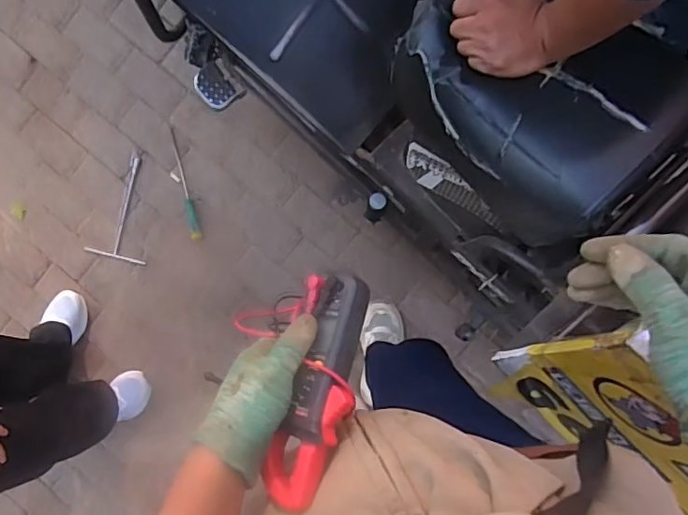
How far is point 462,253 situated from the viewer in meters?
1.025

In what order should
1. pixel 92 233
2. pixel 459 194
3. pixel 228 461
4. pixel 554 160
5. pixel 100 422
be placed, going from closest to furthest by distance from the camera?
1. pixel 228 461
2. pixel 554 160
3. pixel 459 194
4. pixel 100 422
5. pixel 92 233

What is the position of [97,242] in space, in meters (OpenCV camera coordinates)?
(-0.703, -0.041, 1.436)

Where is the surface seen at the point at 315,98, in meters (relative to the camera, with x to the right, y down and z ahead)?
(-0.060, -0.269, 0.983)

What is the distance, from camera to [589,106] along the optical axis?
0.769 m

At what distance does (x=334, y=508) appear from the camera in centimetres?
36.7

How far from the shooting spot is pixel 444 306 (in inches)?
57.10

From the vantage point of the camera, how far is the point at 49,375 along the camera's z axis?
4.105 feet

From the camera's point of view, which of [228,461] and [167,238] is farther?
[167,238]

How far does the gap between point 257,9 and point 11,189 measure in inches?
39.00

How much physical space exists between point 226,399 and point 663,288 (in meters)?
0.285

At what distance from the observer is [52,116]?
1438 mm

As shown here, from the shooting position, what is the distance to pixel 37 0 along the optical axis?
4.774 feet

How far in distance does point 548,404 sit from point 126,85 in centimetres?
130.0

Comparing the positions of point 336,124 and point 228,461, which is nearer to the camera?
point 228,461

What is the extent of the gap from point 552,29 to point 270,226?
2.886 ft

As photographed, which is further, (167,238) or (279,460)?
(167,238)

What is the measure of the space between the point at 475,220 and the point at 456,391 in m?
0.317

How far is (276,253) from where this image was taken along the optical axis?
1.473m

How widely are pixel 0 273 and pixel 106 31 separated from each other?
0.737m

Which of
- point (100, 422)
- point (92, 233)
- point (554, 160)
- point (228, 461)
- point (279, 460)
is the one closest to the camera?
point (228, 461)

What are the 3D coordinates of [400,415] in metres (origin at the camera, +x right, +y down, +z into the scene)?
(0.045, 0.136, 0.447)

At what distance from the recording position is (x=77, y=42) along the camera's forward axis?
146.0 centimetres
